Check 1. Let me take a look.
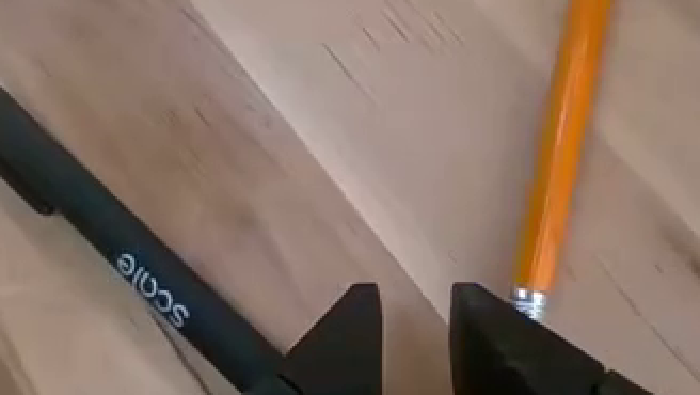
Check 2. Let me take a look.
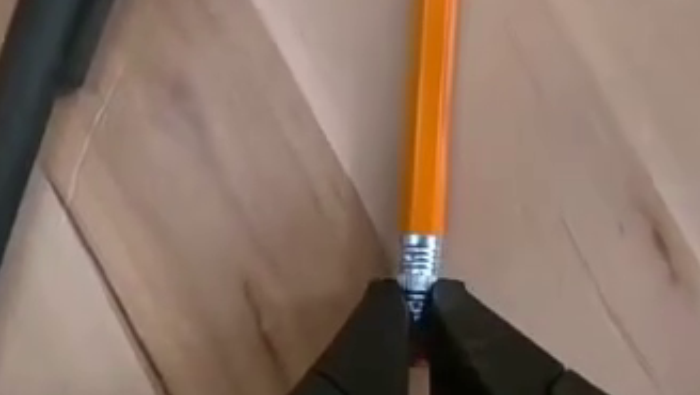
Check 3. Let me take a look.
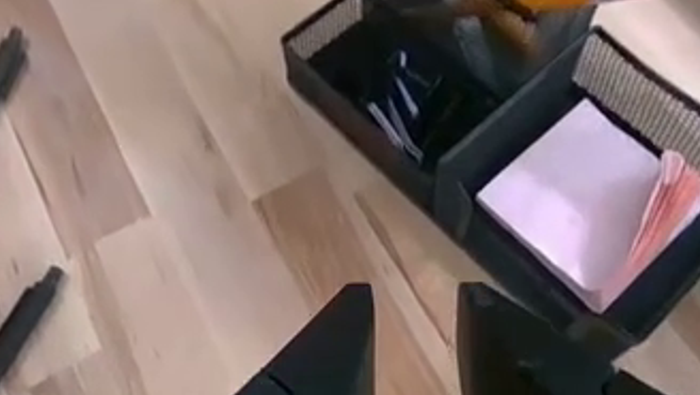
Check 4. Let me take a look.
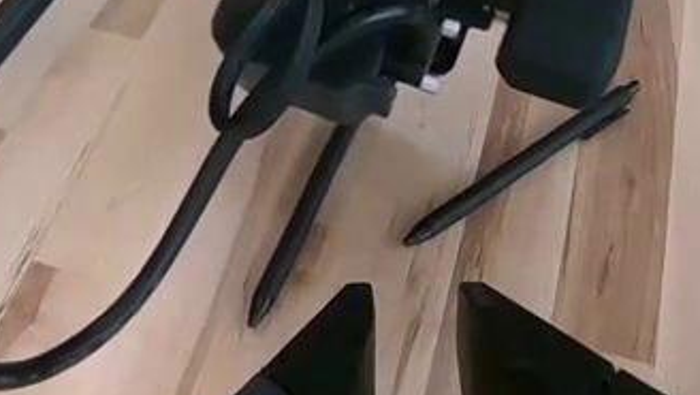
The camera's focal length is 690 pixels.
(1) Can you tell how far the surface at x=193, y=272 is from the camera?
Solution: 294 millimetres
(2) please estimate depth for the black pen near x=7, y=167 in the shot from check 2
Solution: 94 millimetres
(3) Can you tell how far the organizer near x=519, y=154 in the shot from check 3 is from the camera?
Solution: 332 millimetres
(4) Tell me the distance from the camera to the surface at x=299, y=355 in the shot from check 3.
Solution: 80 millimetres
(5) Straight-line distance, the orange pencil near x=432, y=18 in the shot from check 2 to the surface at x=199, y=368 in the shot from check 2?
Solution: 59 millimetres
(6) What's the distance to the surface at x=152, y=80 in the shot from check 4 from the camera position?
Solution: 341 millimetres
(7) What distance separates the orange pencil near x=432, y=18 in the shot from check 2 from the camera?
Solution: 97 millimetres
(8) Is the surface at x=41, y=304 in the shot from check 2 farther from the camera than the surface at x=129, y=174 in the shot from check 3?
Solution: no
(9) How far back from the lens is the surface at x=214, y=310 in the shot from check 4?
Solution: 287 millimetres
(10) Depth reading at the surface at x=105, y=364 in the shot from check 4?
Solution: 276 millimetres
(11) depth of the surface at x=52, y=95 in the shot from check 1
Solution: 148 millimetres
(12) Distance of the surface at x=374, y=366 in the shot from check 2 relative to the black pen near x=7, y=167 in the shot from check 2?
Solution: 56 millimetres
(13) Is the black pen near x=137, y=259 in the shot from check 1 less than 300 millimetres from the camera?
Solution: yes
